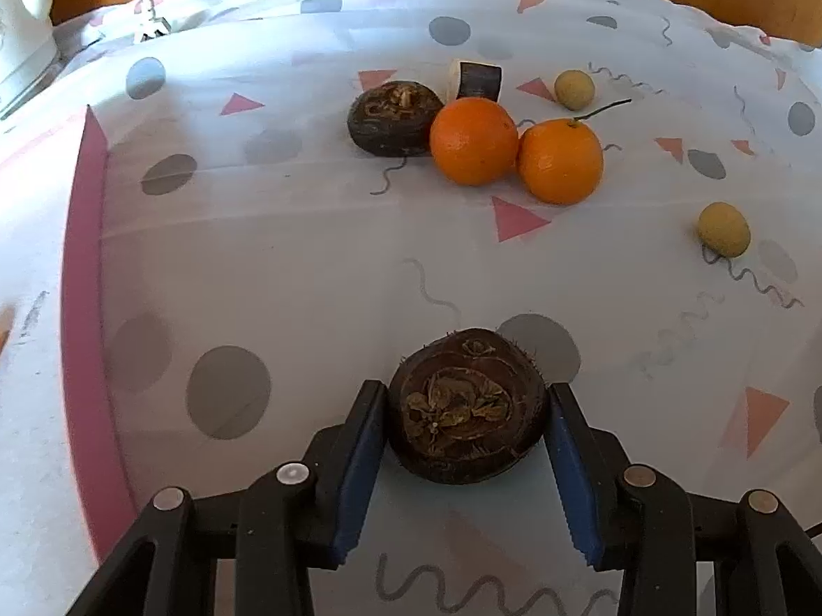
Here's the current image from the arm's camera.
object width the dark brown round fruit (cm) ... 4.3
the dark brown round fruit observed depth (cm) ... 10.0
